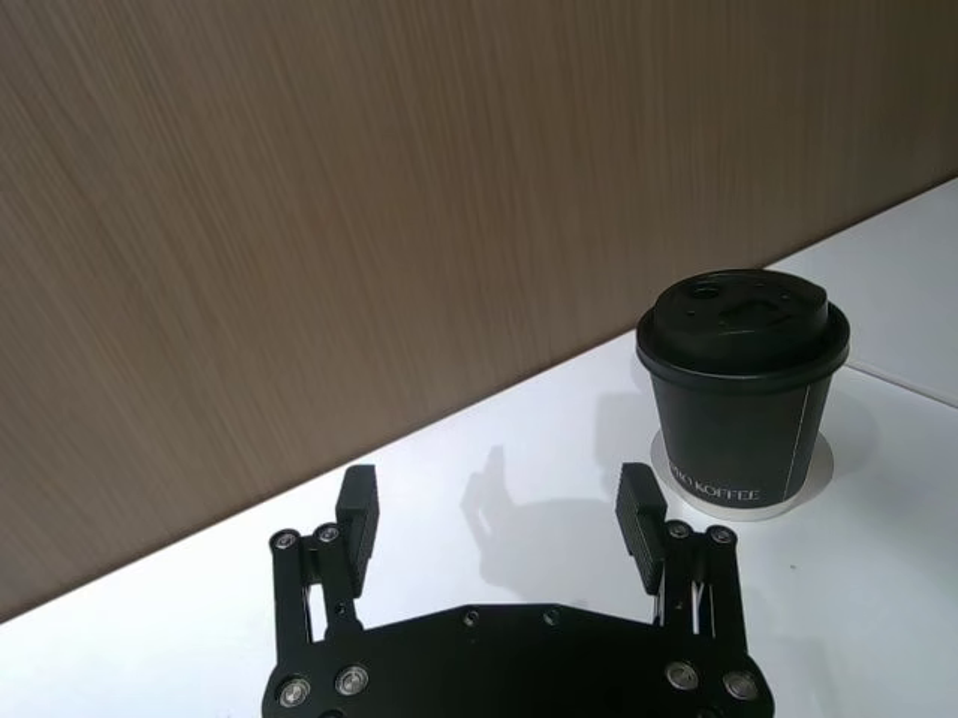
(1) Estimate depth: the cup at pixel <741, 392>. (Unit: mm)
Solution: Approximately 222mm.
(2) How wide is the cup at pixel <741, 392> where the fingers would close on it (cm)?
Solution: 8.2cm wide.
